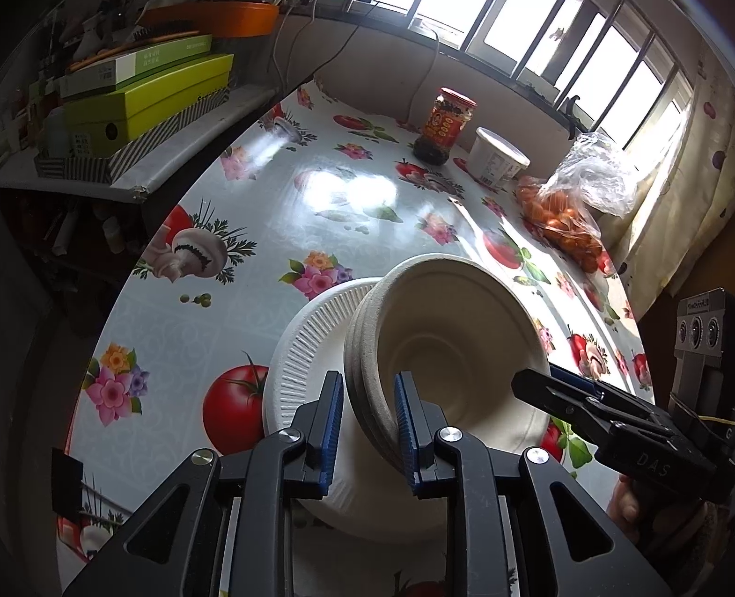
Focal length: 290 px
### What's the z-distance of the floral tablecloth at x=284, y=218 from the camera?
26 cm

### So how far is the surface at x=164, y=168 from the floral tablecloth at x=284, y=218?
19 cm

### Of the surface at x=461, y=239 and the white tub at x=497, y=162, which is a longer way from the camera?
The white tub at x=497, y=162

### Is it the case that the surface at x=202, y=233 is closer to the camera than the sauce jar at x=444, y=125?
Yes

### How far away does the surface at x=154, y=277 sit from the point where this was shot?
18 cm

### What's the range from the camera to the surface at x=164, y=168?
26 cm

